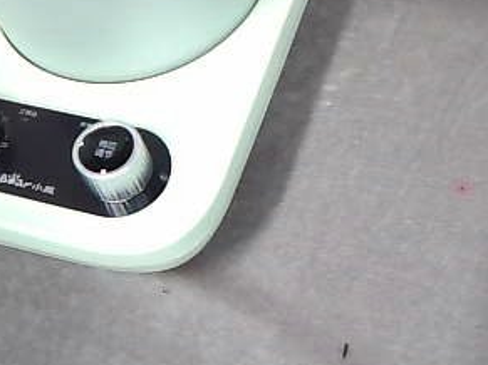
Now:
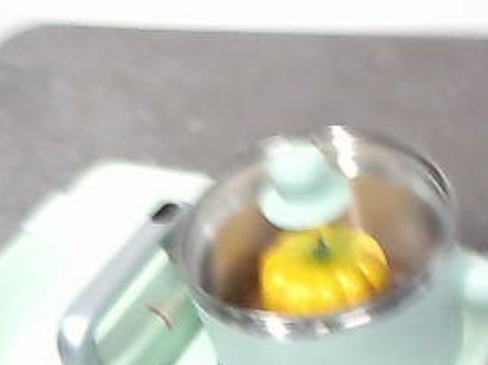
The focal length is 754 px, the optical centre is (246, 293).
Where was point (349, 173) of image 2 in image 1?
out of view
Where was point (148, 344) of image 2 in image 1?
out of view
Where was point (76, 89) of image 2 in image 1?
out of view
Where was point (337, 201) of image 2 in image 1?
out of view
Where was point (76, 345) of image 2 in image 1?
out of view
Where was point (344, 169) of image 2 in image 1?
out of view
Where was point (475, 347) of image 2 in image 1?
out of view
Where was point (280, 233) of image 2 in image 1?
out of view
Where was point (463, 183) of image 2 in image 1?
out of view
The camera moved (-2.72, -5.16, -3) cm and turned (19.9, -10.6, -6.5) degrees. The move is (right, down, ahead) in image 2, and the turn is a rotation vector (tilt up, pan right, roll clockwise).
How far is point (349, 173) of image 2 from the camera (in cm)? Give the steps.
In image 1: out of view, so can't triangulate
Depth ≈ 46.2 cm
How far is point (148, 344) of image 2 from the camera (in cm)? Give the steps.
In image 1: out of view, so can't triangulate
Depth ≈ 48.0 cm
